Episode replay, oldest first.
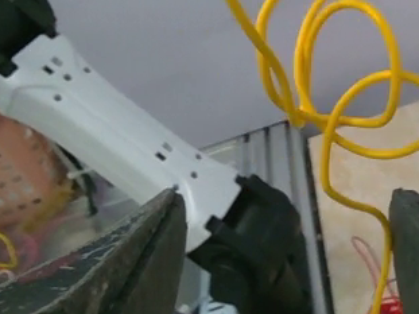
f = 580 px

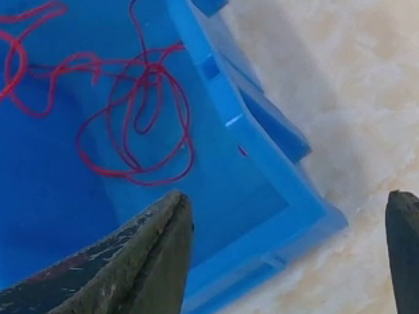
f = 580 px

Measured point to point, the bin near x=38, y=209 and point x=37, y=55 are 0.134 m apart.
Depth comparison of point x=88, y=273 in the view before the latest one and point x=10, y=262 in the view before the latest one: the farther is point x=10, y=262 in the view before the latest one.
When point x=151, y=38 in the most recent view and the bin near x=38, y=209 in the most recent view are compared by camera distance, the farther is point x=151, y=38 in the most recent view.
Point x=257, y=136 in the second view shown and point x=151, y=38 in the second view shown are 0.214 m apart.
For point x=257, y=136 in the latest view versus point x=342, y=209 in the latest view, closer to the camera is point x=257, y=136 in the latest view.
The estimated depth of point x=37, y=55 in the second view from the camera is 0.430 m.
